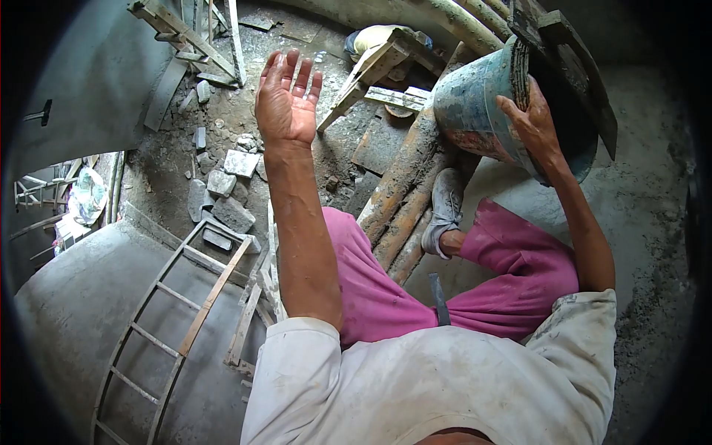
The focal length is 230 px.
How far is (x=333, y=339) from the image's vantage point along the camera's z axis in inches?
10.99

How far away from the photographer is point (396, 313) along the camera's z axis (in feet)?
1.225

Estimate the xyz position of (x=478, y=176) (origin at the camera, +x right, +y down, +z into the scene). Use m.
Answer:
(0.672, -0.275, 1.103)

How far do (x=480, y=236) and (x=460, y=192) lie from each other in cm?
20.8

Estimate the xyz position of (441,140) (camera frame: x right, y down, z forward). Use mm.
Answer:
(249, -252, 600)

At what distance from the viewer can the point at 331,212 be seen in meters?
0.343

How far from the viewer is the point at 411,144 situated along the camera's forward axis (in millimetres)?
600

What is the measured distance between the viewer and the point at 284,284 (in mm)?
287

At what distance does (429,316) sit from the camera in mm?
387

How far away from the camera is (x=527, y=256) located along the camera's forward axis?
0.951 ft

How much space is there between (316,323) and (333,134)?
1.903 metres

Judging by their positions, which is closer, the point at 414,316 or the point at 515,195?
the point at 414,316

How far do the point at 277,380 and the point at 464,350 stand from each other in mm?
237

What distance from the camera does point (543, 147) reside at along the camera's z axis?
0.211 metres

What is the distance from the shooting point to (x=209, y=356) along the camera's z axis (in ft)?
4.400

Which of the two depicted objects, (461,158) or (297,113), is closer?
(297,113)

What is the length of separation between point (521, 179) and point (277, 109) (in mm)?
1046

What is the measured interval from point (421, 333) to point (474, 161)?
1.890 ft

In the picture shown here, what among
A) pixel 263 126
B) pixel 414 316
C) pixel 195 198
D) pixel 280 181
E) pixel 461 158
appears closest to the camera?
pixel 263 126

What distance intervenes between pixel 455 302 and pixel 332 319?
0.279 meters

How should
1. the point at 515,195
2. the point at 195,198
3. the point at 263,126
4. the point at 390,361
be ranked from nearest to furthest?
1. the point at 263,126
2. the point at 390,361
3. the point at 515,195
4. the point at 195,198

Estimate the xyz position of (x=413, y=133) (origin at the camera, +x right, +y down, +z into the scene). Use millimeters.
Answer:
(165, -267, 596)
